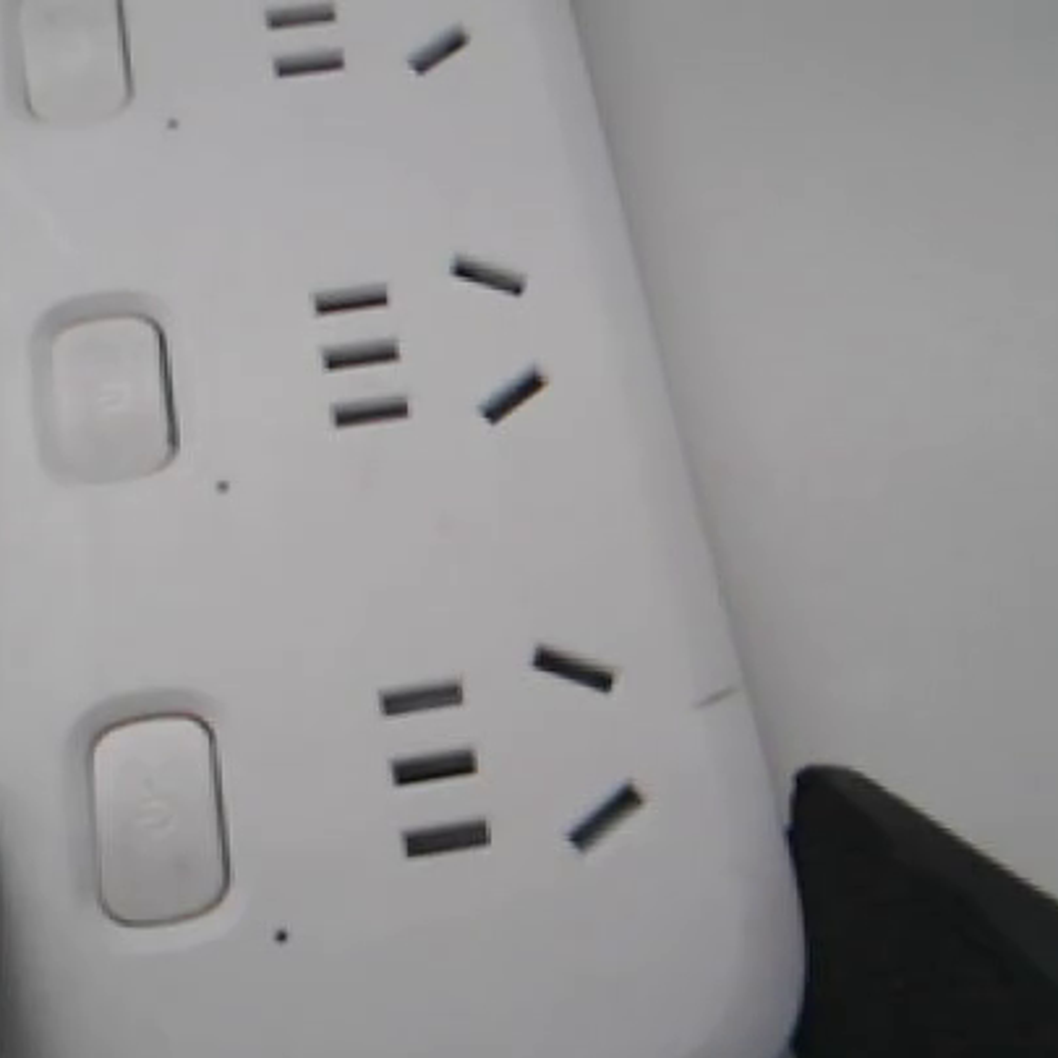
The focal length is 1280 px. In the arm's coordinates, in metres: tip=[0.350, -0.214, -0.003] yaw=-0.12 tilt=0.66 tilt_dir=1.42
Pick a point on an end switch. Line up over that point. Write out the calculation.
End switch: pixel (160, 818)
Where the gripper would land: (399, 911)
Offset right in the picture ≈ -0.021 m
Offset up in the picture ≈ 0.008 m
Picture right, in the arm's axes = (cos(yaw), sin(yaw)) = (cos(-0.12), sin(-0.12)) = (0.993, -0.120)
Picture up, in the arm's axes = (-sin(yaw), cos(yaw)) = (0.120, 0.993)
Move = offset right × picture right + offset up × picture up = -0.021 × (0.993, -0.120) + 0.008 × (0.120, 0.993) = (-0.020, 0.010) m
New position = tip + move = (0.350, -0.214) + (-0.020, 0.010) = (0.330, -0.204) m
Distance to move = √((-0.020)² + 0.010²) = 0.022 m
Already lined up (within 0.02 m)? 0.022 ≥ 0.02, so no
